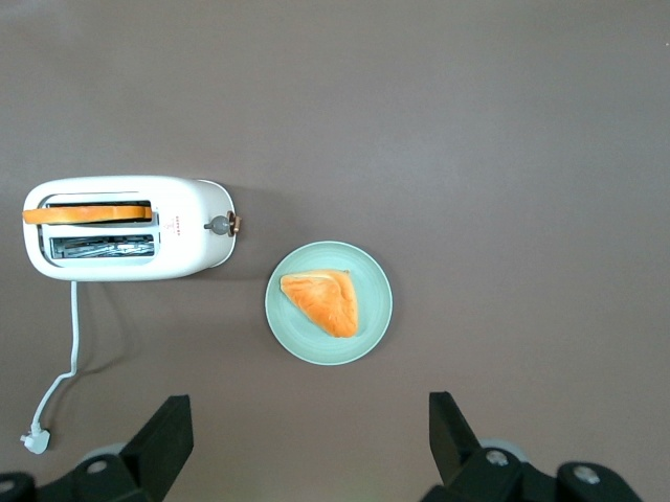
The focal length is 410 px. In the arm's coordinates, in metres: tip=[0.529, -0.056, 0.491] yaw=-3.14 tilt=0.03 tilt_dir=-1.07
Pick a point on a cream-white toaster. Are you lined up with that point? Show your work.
Cream-white toaster: at (94, 227)
Spot straight below the gripper: (340, 255)
Gap right in the picture ≈ -0.290 m
Gap up in the picture ≈ 0.057 m
Picture right, in the arm's axes = (cos(yaw), sin(yaw)) = (cos(-3.14), sin(-3.14)) = (-1.000, -0.002)
Picture up, in the arm's axes = (-sin(yaw), cos(yaw)) = (0.002, -1.000)
Move = gap right × picture right + gap up × picture up = -0.290 × (-1.000, -0.002) + 0.057 × (0.002, -1.000) = (0.290, -0.056) m
Goal = tip + move = (0.529, -0.056) + (0.290, -0.056) = (0.819, -0.112) m
Distance to move = √(0.290² + (-0.056)²) = 0.295 m
Lined up (within 0.02 m)? 0.295 ≥ 0.02, so no
